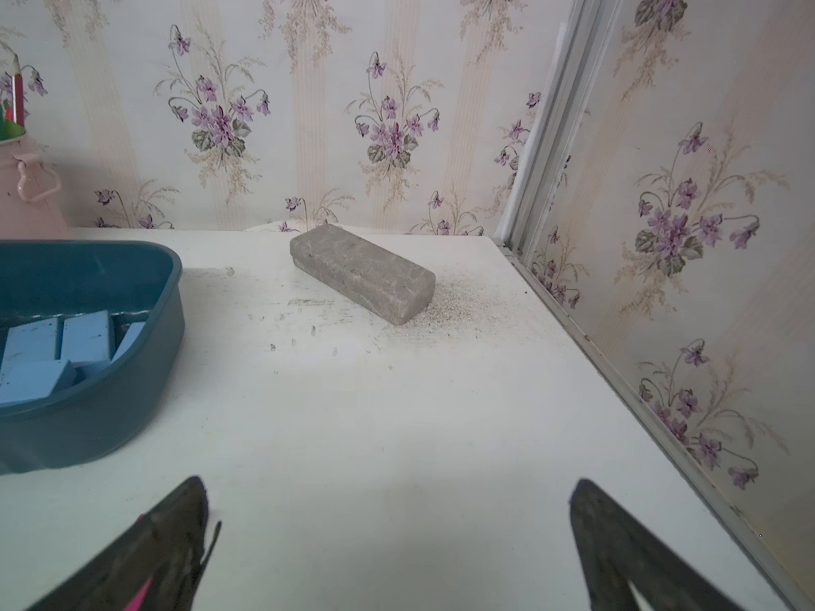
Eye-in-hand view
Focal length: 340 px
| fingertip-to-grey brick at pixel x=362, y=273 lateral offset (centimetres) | 3.0 to the left |
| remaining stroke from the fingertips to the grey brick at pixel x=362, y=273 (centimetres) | 26.5 |
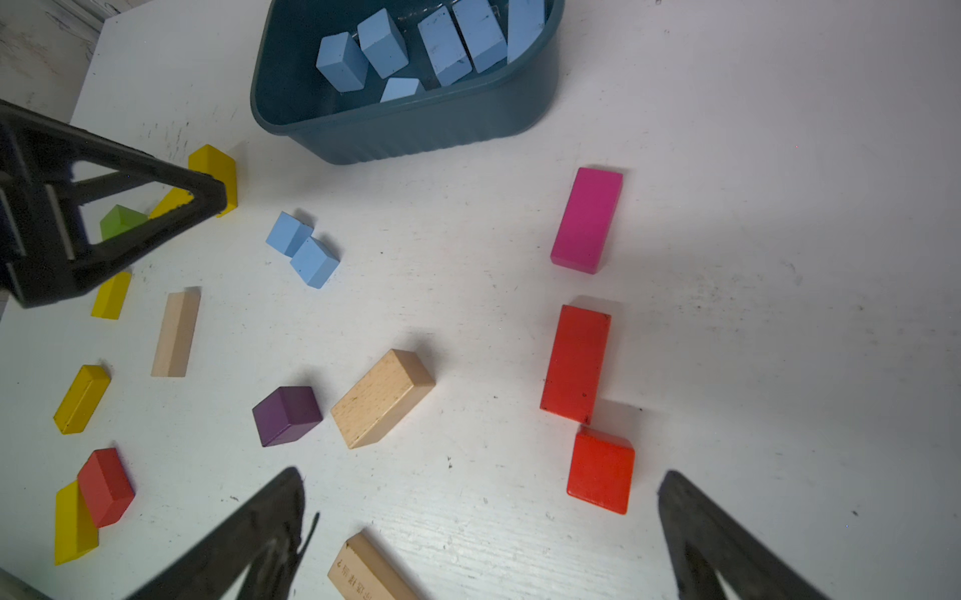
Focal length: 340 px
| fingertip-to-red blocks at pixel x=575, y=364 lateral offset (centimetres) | 5.4 to the right |
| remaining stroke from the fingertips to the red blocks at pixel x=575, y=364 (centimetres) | 9.8 |
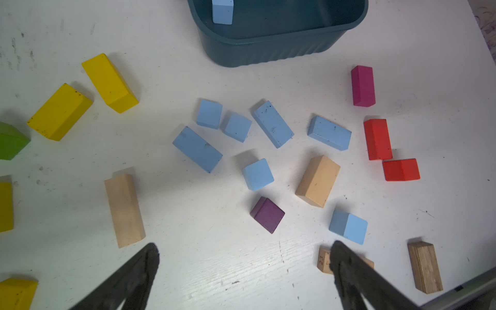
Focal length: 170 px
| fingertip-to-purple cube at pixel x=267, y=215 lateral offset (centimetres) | 2.7 to the right |
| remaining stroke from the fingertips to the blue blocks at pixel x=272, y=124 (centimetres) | 17.4 |
